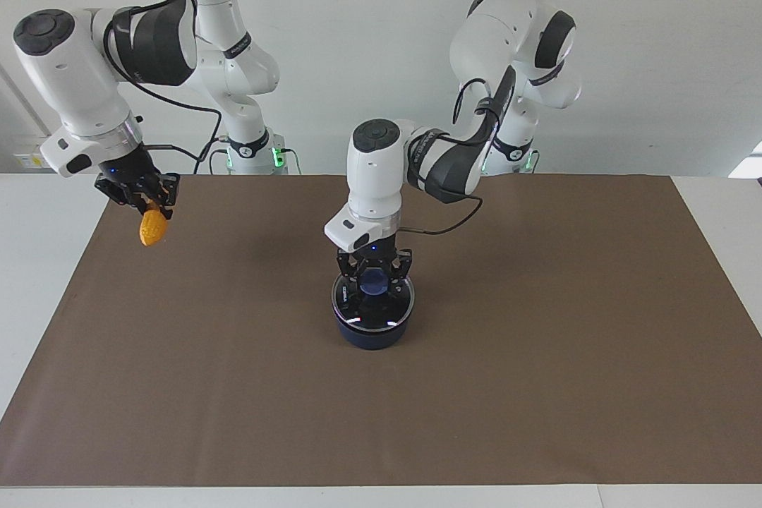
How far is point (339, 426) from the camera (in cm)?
83.4
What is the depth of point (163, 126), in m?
1.855
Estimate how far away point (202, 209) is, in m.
1.161
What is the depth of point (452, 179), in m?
0.637
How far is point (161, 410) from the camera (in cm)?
84.7
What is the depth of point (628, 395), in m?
0.877
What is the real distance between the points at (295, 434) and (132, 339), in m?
0.419
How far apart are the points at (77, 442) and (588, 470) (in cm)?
94.8
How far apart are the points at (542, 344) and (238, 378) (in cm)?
64.9
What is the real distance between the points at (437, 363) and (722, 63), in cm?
173.4
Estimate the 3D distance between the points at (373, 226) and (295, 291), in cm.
39.8
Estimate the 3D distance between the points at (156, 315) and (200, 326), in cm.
10.9
